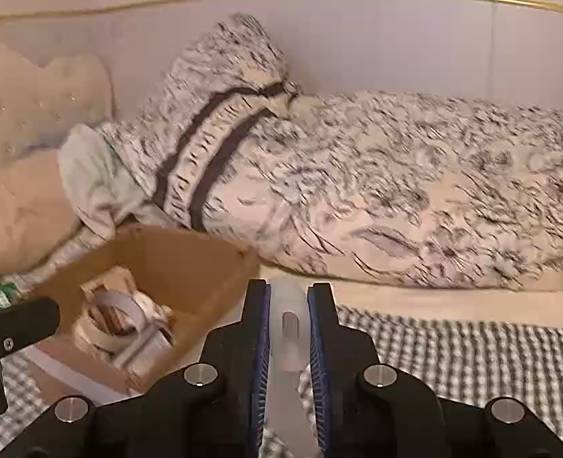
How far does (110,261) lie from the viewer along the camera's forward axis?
23.48 inches

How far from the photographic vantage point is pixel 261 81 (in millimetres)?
1025

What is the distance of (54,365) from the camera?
1.285 feet

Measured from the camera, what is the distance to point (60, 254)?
0.819 m

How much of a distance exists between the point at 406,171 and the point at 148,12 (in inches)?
55.78

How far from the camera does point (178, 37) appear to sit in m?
1.577

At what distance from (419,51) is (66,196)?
3.728ft

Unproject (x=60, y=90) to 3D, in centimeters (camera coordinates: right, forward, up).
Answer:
(-94.8, 153.9, 56.7)

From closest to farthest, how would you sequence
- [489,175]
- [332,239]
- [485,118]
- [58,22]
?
[332,239], [489,175], [485,118], [58,22]

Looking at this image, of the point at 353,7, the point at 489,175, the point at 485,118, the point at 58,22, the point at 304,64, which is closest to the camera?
the point at 489,175

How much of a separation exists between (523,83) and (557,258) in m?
0.769

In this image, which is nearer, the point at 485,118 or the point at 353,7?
the point at 485,118

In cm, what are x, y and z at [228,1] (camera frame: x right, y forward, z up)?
(-20.6, 142.9, 86.4)

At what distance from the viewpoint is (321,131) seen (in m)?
0.882

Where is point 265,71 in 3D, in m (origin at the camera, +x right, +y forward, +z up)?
(-0.043, 1.062, 0.418)

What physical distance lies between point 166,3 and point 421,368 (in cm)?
165.8

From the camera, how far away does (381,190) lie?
0.740 metres

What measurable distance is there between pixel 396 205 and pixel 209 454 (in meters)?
0.693

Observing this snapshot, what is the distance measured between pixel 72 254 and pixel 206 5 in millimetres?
1150

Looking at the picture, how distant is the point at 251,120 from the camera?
85.7cm

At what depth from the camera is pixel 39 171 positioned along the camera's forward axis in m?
0.907

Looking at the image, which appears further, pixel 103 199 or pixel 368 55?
pixel 368 55

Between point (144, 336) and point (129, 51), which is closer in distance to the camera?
point (144, 336)
